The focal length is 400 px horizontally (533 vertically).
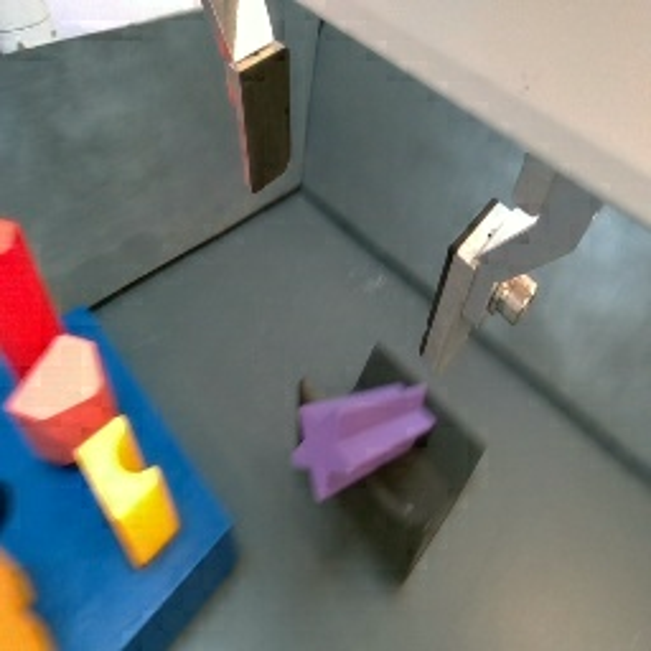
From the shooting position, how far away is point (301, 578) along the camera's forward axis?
0.30 m

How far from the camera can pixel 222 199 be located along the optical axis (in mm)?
522

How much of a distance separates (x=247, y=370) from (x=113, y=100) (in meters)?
0.28

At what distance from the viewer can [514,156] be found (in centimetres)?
44.7

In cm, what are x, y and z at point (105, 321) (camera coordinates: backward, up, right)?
(-43.4, 0.5, -23.3)

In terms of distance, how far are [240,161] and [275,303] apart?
0.569 feet

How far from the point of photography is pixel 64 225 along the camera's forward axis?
1.385ft

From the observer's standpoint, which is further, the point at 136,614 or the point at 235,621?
the point at 235,621

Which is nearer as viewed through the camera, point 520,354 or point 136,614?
point 136,614

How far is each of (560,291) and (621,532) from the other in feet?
0.58

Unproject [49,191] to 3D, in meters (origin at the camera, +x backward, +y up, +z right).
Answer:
(-0.416, 0.108, -0.283)

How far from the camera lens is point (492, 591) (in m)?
0.30

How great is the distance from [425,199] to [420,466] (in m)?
0.26

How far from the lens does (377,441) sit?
10.50 inches

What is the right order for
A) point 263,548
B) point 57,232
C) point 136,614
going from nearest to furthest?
point 136,614 → point 263,548 → point 57,232

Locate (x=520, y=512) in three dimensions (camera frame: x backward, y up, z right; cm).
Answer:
(-34.0, -11.9, 17.4)

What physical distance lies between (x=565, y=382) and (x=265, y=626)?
0.33m

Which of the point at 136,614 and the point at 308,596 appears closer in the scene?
the point at 136,614

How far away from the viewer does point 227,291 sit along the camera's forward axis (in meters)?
0.47

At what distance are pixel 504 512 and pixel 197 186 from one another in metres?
0.43

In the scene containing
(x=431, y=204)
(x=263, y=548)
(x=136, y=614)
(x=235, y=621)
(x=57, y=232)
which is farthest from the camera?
(x=431, y=204)

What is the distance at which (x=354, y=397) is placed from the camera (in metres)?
0.30

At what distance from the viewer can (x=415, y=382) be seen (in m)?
0.36
